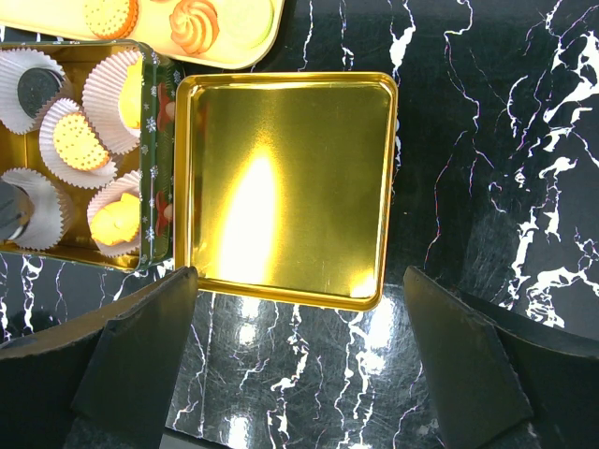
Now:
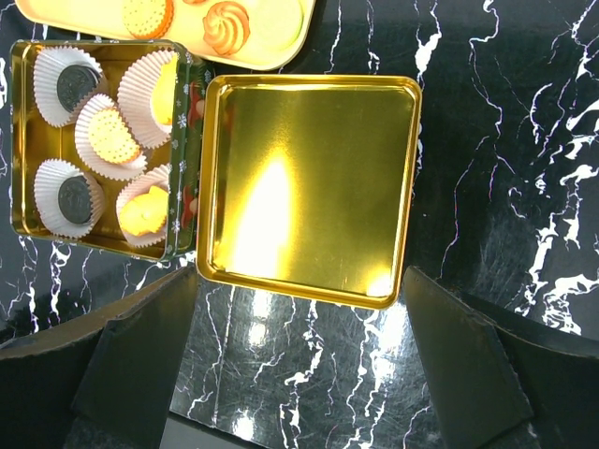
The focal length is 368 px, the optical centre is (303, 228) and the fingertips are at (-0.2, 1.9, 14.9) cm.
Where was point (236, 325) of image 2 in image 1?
[218, 333]
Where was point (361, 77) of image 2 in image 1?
[336, 73]
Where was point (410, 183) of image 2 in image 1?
[389, 181]
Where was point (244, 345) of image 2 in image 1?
[228, 353]
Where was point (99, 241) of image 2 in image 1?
[72, 253]
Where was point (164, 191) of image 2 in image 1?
[136, 198]
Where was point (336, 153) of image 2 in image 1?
[313, 153]
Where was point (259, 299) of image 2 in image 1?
[241, 305]
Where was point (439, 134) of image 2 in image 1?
[417, 130]
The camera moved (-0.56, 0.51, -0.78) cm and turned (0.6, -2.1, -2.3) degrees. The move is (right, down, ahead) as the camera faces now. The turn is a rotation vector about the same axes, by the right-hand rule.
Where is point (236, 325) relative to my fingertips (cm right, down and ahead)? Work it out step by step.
In image 1: (218, 333)
Lens distortion: small
Without the rotation = (218, 333) rotated by (-0.6, 2.1, 2.3) degrees = (228, 333)
Disparity in x = 228 − 236 = -8 px, too small to triangulate
Depth ≈ 33.7 cm
Right of the camera = (x − centre x) × depth / focal length = (236 − 303) × 33.7 / 368 = -6.1 cm
Down from the camera = (y − centre y) × depth / focal length = (325 − 228) × 33.7 / 368 = 8.9 cm
Offset = (right, down, depth) − fingertips = (-6.1, 8.9, 33.7) − (-0.2, 1.9, 14.9) = (-5.9, 7.0, 18.8) cm
Would the fingertips close on that exact spot? no
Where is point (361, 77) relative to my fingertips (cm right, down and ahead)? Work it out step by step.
In image 1: (336, 73)
Lens distortion: small
Without the rotation = (336, 73) rotated by (-0.6, 2.1, 2.3) degrees = (356, 79)
Disparity in x = 356 − 361 = -5 px, too small to triangulate
Depth ≈ 26.9 cm
Right of the camera ≈ 4.3 cm
Down from the camera ≈ -11.2 cm
Offset = (right, down, depth) − fingertips = (4.3, -11.2, 26.9) − (-0.2, 1.9, 14.9) = (4.5, -13.1, 12.0) cm
Would the fingertips close on that exact spot? no
